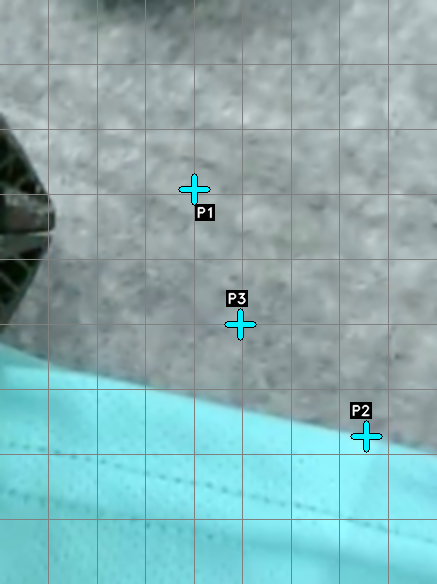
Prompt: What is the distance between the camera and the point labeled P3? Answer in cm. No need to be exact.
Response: ~13 cm

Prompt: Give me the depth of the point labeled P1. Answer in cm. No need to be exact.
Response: ~14 cm

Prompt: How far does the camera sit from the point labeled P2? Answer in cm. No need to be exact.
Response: ~13 cm

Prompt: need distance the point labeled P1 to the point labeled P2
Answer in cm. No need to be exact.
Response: ~5 cm

